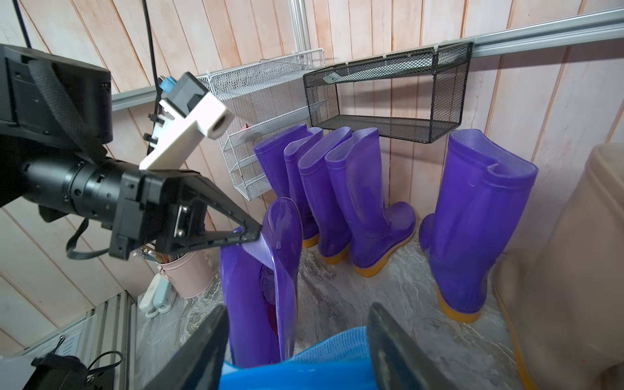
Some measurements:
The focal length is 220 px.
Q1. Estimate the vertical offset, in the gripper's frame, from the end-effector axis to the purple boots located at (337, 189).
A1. 8.1 centimetres down.

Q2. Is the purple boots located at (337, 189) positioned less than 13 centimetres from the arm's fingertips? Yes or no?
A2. No.

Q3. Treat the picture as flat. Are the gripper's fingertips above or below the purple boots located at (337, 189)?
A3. Below.

